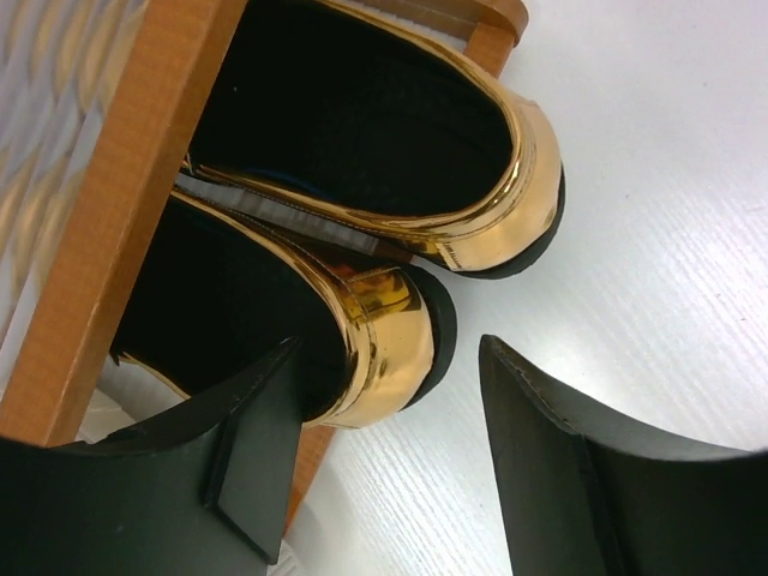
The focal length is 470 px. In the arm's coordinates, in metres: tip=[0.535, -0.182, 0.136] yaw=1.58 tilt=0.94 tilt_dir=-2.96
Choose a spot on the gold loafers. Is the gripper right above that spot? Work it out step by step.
Gold loafers: at (396, 180)
Going straight down, the gripper lands at: (406, 345)
Offset right in the picture ≈ -0.009 m
Offset up in the picture ≈ 0.067 m
Picture right, in the arm's axes = (cos(yaw), sin(yaw)) = (cos(1.58), sin(1.58)) = (-0.009, 1.000)
Picture up, in the arm's axes = (-sin(yaw), cos(yaw)) = (-1.000, -0.009)
Move = offset right × picture right + offset up × picture up = -0.009 × (-0.009, 1.000) + 0.067 × (-1.000, -0.009) = (-0.067, -0.010) m
Goal = tip + move = (0.535, -0.182) + (-0.067, -0.010) = (0.468, -0.192) m
Distance to move = √((-0.067)² + (-0.010)²) = 0.068 m
Lined up (within 0.02 m)? 0.068 ≥ 0.02, so no
